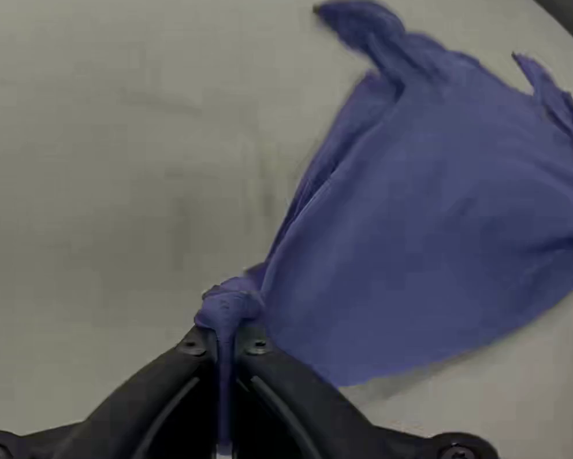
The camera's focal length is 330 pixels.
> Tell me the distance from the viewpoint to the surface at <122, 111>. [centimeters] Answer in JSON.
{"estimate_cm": 27.7}
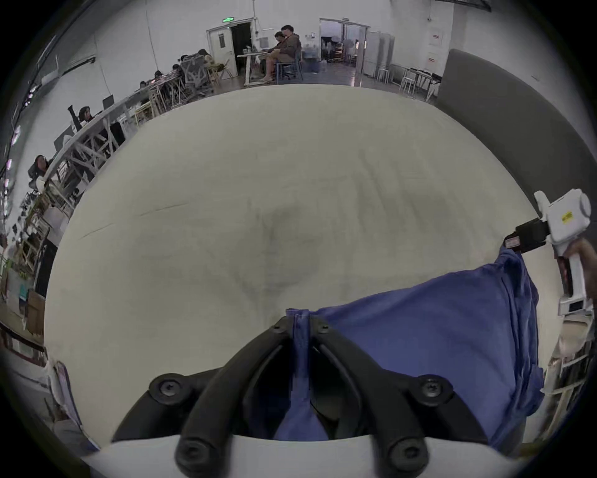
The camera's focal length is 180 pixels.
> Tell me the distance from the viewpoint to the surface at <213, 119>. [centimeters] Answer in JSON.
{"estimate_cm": 46.6}
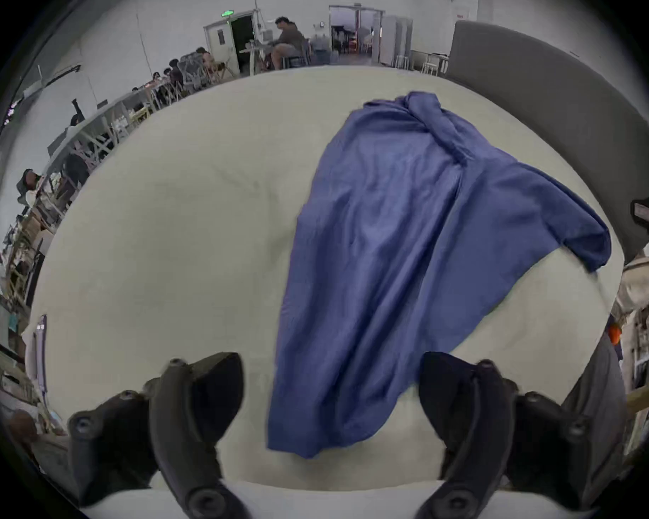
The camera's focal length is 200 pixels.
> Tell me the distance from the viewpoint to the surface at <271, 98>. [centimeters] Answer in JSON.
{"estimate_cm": 38.8}
